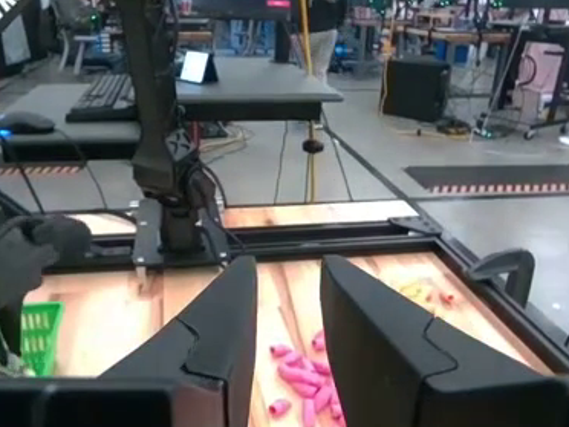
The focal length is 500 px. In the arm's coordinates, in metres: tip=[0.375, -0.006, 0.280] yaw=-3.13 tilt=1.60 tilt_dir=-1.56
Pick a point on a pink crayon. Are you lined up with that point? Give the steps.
Pink crayon: at (282, 406)
Spot straight below the gripper: below the image
Error right in the image ≈ 0.031 m
Error up in the image ≈ 0.256 m
Image right, in the arm's axes = (cos(yaw), sin(yaw)) = (cos(-3.13), sin(-3.13)) = (-1.000, -0.012)
Image up, in the arm's axes = (-sin(yaw), cos(yaw)) = (0.012, -1.000)
Move = error right × image right + error up × image up = 0.031 × (-1.000, -0.012) + 0.256 × (0.012, -1.000) = (-0.028, -0.256) m
Target = tip + move = (0.375, -0.006) + (-0.028, -0.256) = (0.347, -0.262) m
Distance to move = √((-0.028)² + (-0.256)²) = 0.258 m
Lined up (within 0.02 m)? 0.258 ≥ 0.02, so no
